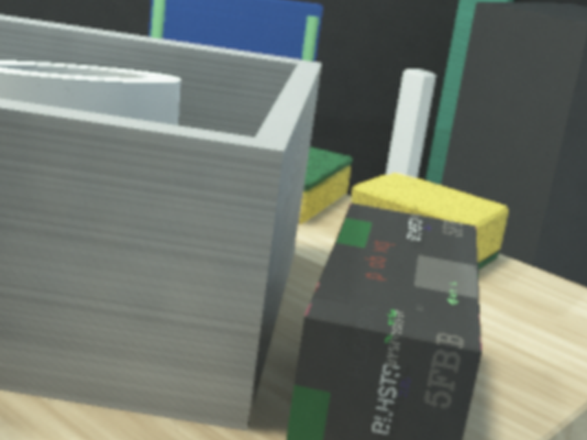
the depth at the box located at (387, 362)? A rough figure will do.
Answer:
31 cm
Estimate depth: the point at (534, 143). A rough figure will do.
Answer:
232 cm
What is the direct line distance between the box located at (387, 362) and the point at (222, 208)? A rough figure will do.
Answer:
8 cm
